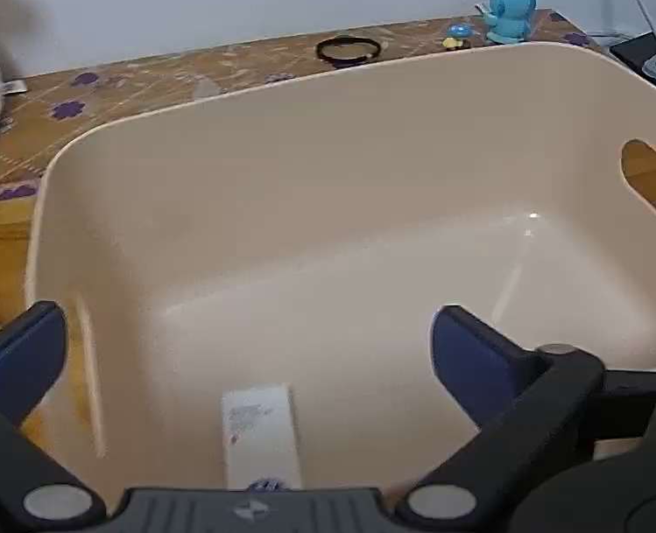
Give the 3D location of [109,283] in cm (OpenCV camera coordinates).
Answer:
(-10.8, 1.0, 31.4)

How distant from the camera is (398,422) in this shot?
1.025 feet

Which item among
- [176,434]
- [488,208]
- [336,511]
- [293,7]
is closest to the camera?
[336,511]

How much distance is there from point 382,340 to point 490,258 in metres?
0.09

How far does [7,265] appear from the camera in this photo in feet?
1.26

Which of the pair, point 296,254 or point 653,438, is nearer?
point 653,438

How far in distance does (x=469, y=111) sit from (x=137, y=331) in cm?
21.8

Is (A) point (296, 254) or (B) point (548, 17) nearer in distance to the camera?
(A) point (296, 254)

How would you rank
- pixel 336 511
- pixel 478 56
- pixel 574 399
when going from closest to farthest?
pixel 336 511, pixel 574 399, pixel 478 56

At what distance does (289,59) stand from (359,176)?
0.28 metres

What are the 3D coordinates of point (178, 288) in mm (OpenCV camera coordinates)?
(-82, 13, 353)

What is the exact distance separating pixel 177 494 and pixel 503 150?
346mm

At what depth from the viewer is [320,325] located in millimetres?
352

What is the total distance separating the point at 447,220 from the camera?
0.40 m

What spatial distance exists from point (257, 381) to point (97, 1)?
411mm

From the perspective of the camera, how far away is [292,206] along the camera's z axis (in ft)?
1.15

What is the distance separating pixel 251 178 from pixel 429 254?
120mm

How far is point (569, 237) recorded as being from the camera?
388 millimetres

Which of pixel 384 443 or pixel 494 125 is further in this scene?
pixel 494 125

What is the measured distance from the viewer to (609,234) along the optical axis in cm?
36.3

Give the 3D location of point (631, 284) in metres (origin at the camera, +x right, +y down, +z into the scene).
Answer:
(0.175, 0.016, 0.349)

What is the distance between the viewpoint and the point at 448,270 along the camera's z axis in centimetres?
37.9

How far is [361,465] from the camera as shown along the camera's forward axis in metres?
0.30
